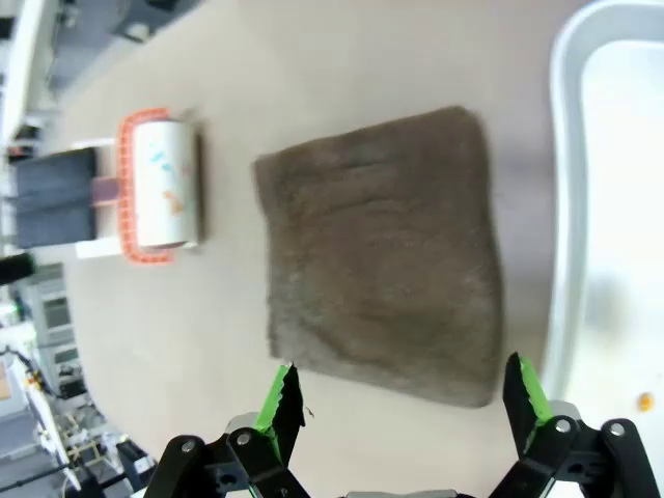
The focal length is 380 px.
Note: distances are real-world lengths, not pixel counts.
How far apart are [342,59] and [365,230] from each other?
0.115 m

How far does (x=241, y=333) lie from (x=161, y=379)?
7.14 inches

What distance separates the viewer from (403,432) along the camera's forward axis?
23.8 centimetres

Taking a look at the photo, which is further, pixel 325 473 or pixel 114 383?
pixel 114 383

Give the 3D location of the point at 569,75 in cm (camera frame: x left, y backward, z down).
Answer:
(-11.6, -13.9, -8.8)

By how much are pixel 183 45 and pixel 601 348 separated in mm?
421

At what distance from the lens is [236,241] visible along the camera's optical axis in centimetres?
30.1

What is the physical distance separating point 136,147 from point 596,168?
0.315m

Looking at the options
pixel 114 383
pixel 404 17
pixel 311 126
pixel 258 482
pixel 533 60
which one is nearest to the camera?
pixel 258 482

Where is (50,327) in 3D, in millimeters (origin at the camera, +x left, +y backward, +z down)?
(1414, -1556, 343)

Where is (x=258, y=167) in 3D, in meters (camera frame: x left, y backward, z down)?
(0.048, -0.259, -0.065)

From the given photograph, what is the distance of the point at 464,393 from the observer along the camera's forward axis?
20.3 centimetres

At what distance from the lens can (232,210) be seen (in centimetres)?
29.9

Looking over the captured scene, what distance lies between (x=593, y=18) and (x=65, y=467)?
2369mm

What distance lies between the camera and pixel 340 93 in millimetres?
230

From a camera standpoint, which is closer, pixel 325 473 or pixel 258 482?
pixel 258 482

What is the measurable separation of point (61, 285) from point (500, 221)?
1.983 meters

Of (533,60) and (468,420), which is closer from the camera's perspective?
(533,60)

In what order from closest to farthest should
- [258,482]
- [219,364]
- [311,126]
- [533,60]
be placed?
[258,482], [533,60], [311,126], [219,364]

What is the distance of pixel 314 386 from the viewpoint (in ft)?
0.904

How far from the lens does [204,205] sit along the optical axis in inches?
12.54

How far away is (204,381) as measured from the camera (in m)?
0.357

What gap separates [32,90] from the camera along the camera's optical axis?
2.988 feet
